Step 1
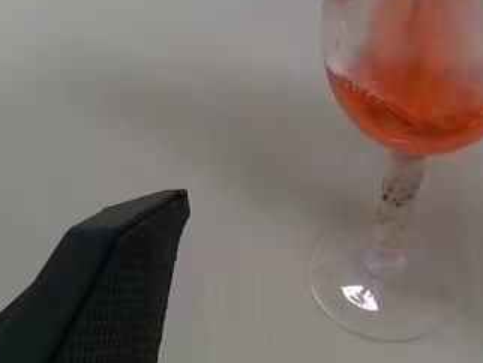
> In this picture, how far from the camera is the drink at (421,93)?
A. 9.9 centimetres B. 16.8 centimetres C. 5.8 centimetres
B.
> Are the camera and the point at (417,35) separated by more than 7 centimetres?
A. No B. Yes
B.
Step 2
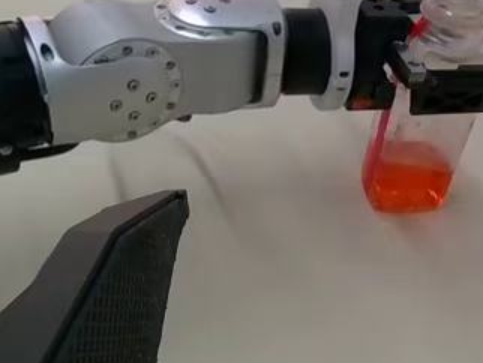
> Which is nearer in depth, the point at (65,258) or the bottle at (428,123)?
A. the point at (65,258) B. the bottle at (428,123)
A.
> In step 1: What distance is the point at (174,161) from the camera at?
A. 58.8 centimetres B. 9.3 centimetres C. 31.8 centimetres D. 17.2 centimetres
C.
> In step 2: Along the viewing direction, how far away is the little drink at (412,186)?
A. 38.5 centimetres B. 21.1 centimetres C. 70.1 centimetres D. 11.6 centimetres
A.
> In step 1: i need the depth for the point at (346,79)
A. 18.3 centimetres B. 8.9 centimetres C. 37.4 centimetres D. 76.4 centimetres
A.
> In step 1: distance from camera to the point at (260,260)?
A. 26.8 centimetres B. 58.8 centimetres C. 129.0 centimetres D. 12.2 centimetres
A.
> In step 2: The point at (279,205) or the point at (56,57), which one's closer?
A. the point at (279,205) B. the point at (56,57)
B.
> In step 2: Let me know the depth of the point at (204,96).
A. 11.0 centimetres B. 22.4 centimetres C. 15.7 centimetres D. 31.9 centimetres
D.
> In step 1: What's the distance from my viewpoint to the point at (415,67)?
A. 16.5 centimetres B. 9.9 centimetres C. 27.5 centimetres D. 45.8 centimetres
A.
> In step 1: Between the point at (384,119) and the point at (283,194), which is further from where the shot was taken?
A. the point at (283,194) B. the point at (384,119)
A.
